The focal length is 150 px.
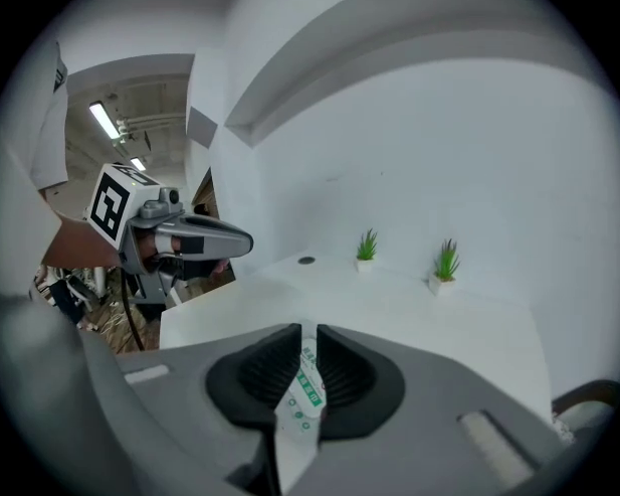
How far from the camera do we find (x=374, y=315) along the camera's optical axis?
0.973ft

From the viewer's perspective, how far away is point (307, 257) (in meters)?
0.62

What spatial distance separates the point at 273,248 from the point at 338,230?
1.803 ft

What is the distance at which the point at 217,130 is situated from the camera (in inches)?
27.20

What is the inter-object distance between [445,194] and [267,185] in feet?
2.65

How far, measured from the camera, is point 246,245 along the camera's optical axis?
6.60 inches

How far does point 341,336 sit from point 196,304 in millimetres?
470

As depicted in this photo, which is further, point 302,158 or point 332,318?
point 302,158

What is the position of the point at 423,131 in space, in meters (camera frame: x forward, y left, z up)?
(0.259, -0.271, 0.280)

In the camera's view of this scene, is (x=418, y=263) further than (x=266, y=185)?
No

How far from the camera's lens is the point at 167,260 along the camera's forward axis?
155 mm

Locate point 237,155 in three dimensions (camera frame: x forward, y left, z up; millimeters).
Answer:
(781, 434, 559)

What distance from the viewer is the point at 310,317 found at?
0.32 metres

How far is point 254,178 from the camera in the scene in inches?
34.80

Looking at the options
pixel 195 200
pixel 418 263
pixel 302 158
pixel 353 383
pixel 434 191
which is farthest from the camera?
pixel 195 200

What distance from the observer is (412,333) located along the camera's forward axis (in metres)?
0.23

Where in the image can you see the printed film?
[304,396]

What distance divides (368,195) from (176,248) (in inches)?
18.16
